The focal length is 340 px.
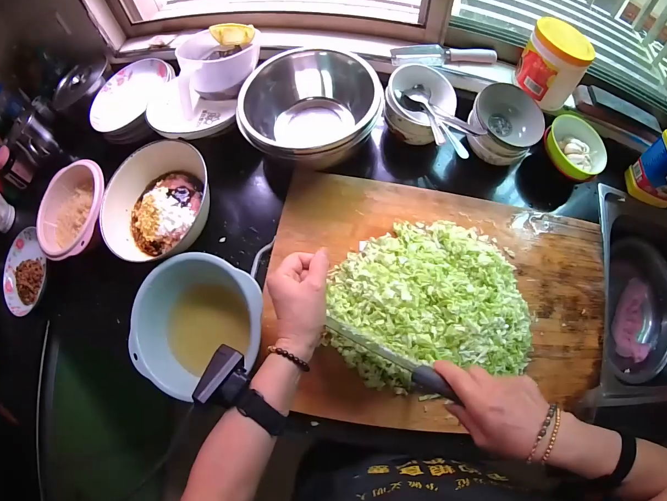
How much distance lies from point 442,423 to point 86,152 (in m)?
0.962

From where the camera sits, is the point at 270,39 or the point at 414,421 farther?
the point at 270,39

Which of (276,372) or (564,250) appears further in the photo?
(564,250)

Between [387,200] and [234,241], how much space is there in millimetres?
246

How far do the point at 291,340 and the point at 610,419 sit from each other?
1.805ft

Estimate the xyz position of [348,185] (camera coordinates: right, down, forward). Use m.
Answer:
(0.023, -0.100, 0.518)

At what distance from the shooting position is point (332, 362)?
17.17 inches

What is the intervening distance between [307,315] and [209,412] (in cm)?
14.9

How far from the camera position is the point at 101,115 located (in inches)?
20.80

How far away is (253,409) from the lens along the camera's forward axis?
11.25 inches

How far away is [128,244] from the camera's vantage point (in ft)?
1.602

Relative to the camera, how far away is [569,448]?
0.653 ft

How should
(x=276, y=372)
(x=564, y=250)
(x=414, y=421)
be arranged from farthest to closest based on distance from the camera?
(x=564, y=250)
(x=414, y=421)
(x=276, y=372)

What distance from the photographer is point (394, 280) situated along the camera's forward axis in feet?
1.445

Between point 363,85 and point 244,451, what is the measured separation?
50.4cm

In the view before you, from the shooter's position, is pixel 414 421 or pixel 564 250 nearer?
pixel 414 421

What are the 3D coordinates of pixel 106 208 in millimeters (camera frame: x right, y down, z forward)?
(-377, -64, 463)

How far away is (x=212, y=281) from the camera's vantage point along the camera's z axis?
471 millimetres

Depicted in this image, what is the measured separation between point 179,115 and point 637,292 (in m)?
1.092

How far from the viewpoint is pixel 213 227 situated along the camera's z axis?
520mm

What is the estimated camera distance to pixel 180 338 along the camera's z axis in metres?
0.478

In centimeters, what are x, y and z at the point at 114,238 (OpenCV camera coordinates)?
(-35.6, -1.4, 46.1)

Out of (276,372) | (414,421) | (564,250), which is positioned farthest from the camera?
(564,250)
